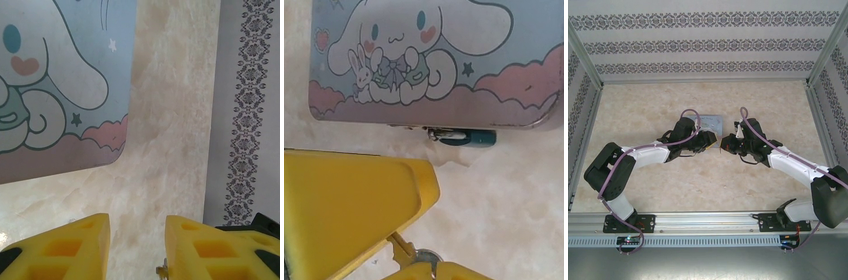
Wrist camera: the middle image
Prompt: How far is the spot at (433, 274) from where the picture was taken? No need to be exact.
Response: Approximately 8 centimeters.

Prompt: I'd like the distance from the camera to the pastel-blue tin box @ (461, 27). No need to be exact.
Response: Roughly 14 centimeters.

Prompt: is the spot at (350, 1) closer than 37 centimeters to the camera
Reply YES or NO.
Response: YES

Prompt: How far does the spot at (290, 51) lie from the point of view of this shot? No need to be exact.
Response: Estimated at 44 centimeters.

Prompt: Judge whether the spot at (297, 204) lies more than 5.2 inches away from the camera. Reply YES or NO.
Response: NO

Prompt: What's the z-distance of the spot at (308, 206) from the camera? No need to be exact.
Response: Close to 8 centimeters.

